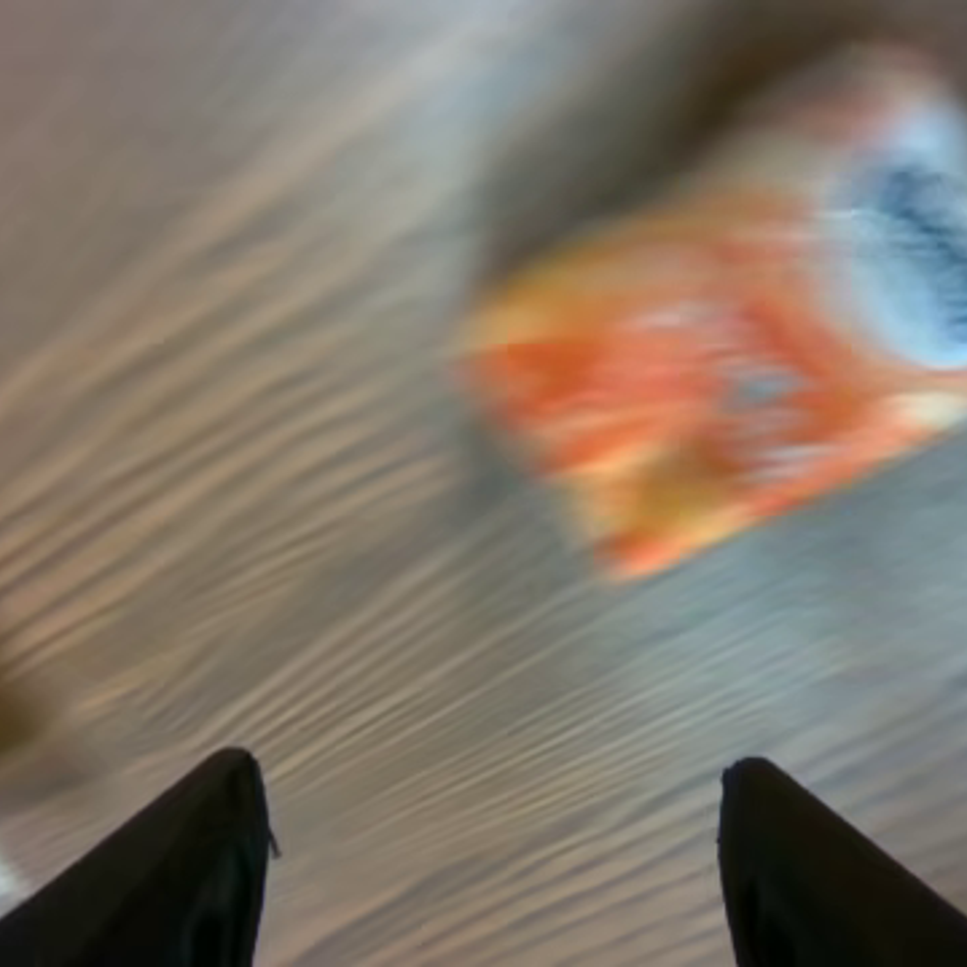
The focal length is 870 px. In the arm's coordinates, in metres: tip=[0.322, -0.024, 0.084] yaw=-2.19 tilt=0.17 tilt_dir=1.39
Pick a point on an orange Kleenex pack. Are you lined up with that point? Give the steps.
Orange Kleenex pack: at (772, 331)
Spot straight below the gripper: (572, 447)
Gap right in the image ≈ 0.031 m
Gap up in the image ≈ 0.033 m
Image right, in the arm's axes = (cos(yaw), sin(yaw)) = (cos(-2.19), sin(-2.19)) = (-0.580, -0.814)
Image up, in the arm's axes = (-sin(yaw), cos(yaw)) = (0.814, -0.580)
Move = gap right * image right + gap up * image up = 0.031 * (-0.580, -0.814) + 0.033 * (0.814, -0.580) = (0.009, -0.044) m
Goal = tip + move = (0.322, -0.024) + (0.009, -0.044) = (0.331, -0.068) m
Distance to move = sqrt(0.009^2 + (-0.044)^2) = 0.045 m
Lined up (within 0.02 m)? 0.045 >= 0.02, so no
